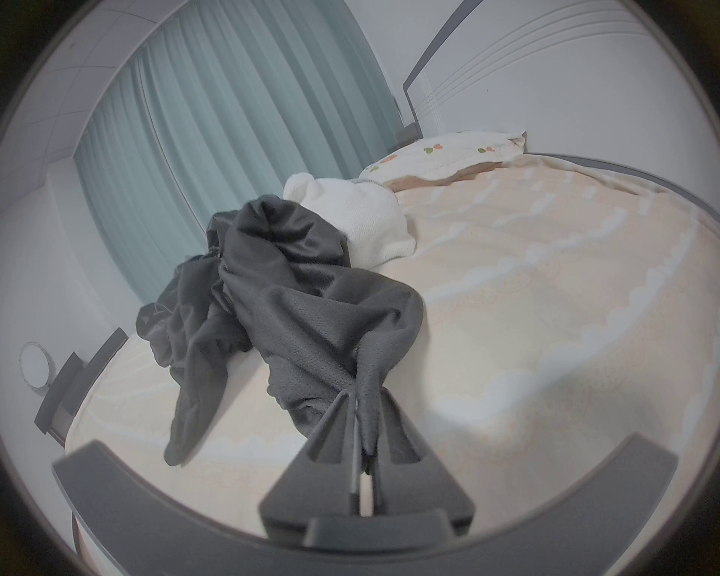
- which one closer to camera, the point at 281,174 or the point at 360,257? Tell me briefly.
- Going with the point at 360,257.
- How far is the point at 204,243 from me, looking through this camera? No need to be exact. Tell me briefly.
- The point at 204,243 sits about 1371 mm away.
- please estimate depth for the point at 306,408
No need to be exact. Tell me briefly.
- 91 mm from the camera.
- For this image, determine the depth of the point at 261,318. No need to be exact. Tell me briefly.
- 110 mm, roughly.
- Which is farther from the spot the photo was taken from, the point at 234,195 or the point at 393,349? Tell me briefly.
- Looks like the point at 234,195.
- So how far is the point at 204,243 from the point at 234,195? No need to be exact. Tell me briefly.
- Just about 522 mm.
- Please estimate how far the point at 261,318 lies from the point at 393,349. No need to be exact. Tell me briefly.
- roughly 79 mm
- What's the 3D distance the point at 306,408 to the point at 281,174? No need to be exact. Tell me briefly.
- Just about 1471 mm.
